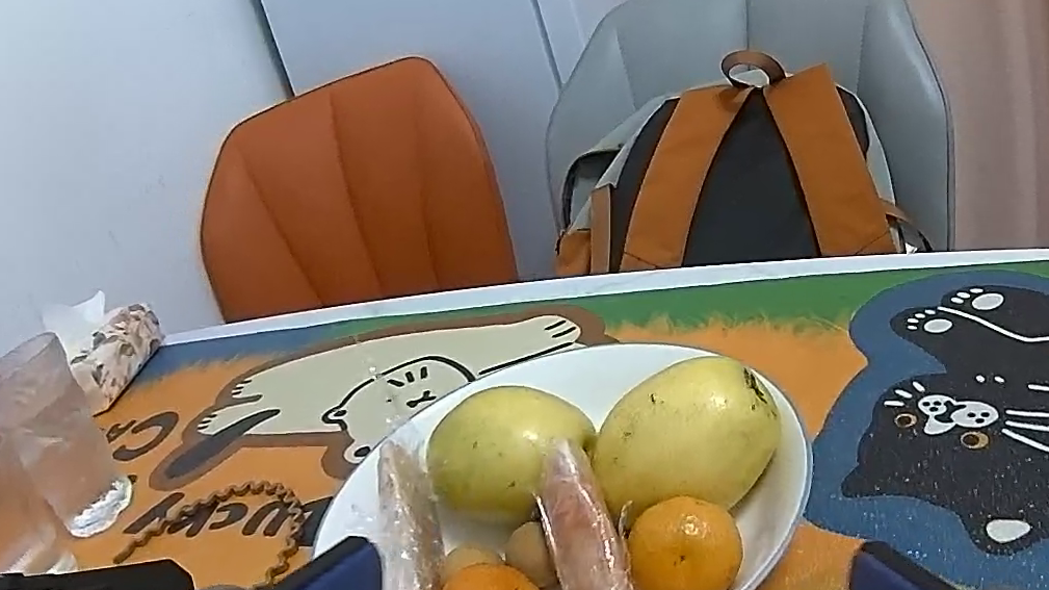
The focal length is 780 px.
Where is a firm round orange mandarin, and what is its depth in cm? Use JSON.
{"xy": [684, 544], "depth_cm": 25.3}
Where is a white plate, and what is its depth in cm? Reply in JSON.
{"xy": [592, 375], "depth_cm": 38.0}
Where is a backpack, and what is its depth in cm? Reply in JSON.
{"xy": [731, 173], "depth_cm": 74.1}
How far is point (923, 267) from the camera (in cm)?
45.7
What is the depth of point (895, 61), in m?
0.707
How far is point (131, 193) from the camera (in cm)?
94.8
